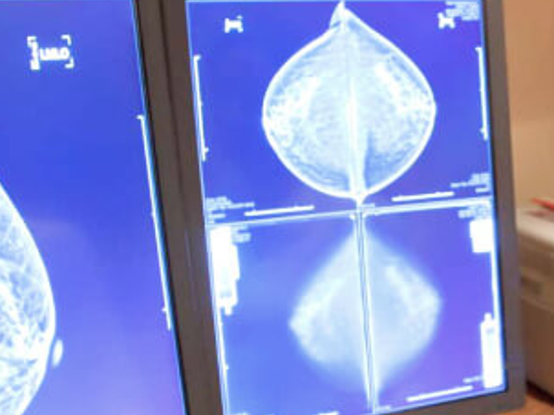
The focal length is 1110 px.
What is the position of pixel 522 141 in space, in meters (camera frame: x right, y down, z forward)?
(0.45, -0.13, 2.04)

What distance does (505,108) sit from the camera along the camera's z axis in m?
1.36

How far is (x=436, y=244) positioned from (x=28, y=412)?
1.65 feet

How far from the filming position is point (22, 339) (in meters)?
1.08

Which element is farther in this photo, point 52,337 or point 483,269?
point 483,269

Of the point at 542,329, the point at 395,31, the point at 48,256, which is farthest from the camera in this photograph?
the point at 542,329

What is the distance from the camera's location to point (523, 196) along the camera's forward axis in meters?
2.05

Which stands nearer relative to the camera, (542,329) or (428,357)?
(428,357)

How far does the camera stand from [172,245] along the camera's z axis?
1189 mm

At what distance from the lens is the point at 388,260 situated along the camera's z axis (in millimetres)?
1306

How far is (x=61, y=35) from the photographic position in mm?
1106

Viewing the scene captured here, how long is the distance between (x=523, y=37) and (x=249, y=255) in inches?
38.7

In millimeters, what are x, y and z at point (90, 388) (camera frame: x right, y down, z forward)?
(-179, 178, 1132)

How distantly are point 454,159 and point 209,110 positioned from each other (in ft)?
0.99

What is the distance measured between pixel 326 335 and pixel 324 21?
0.35 metres

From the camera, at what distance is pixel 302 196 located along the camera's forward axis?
1267mm

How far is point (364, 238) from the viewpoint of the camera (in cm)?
129

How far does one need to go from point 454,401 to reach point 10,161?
1.93 ft

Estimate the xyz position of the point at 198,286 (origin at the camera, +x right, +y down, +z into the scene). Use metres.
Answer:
(-0.08, 0.08, 1.22)

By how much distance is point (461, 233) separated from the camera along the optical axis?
1339mm

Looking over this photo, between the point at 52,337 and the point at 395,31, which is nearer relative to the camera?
the point at 52,337

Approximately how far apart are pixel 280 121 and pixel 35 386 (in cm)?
38

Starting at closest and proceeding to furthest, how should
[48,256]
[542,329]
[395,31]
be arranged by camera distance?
[48,256]
[395,31]
[542,329]
